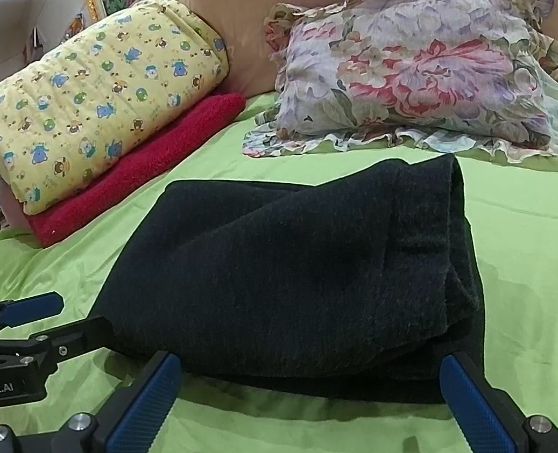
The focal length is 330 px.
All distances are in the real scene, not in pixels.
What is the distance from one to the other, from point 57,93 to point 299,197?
0.534 meters

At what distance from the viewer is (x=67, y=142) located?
17.23 inches

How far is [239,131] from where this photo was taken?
54.6 centimetres

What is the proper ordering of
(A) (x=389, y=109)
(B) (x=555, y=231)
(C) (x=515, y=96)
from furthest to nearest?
(A) (x=389, y=109)
(C) (x=515, y=96)
(B) (x=555, y=231)

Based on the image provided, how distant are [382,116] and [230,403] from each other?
331 millimetres

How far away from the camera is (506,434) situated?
0.177 ft

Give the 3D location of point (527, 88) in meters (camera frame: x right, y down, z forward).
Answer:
(0.257, -0.158, 0.258)

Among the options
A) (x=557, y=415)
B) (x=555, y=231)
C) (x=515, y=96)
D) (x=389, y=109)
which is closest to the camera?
(x=557, y=415)

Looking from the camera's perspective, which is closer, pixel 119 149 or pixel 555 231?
pixel 555 231

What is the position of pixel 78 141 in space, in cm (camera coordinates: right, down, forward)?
(-32.1, -14.2, 44.9)

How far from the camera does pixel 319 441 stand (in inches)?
5.27

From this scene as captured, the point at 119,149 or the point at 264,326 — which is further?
the point at 119,149

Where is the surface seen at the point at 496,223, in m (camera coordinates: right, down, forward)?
(0.164, -0.006, 0.213)

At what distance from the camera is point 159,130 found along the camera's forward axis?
0.563 metres

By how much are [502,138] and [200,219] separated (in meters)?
0.309

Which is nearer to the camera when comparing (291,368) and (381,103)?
(291,368)

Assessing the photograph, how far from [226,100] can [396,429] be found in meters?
0.599

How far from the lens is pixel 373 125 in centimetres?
37.5

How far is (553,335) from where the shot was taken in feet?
0.415

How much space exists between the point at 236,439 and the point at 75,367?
129 mm

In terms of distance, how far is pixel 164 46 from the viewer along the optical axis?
1.813 ft

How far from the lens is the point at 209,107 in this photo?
0.587m

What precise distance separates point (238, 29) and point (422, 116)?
1.367ft
